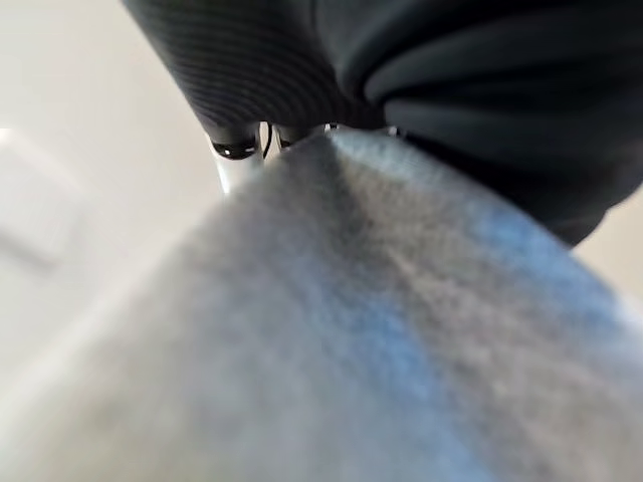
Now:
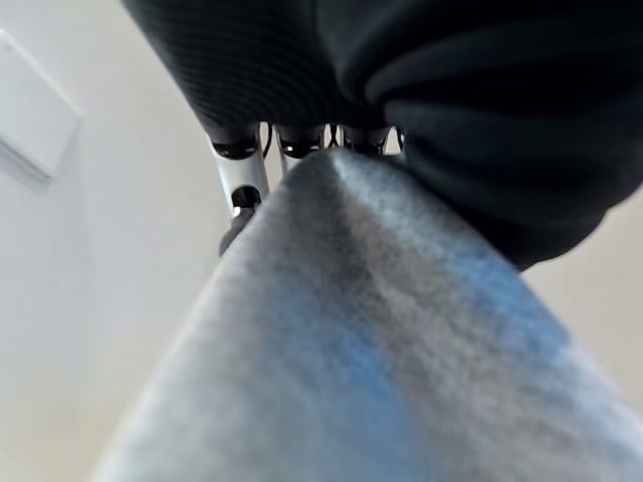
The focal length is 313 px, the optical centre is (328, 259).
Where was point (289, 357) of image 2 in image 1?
out of view
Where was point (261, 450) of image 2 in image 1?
out of view
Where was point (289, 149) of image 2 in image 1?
on the gripper
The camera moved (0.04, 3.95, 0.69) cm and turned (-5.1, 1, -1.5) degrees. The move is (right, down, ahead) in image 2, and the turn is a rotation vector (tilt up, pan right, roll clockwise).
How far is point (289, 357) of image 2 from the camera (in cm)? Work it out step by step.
Same point in image 1: out of view, so can't triangulate
Estimated depth ~ 6.2 cm
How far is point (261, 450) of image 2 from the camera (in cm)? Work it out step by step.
Same point in image 1: out of view, so can't triangulate
Estimated depth ~ 5.2 cm
